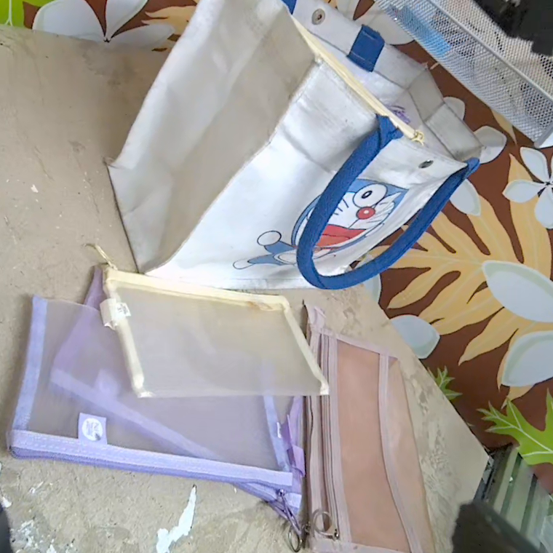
Which side edge, left or right, could the blue handle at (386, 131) reach with the shorter sideways trip? Return JSON.

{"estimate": "right"}

Measuring sideways from the blue handle, which edge of the frame, right or left, could a ruler reach only in the longest distance? Return JSON.

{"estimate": "left"}

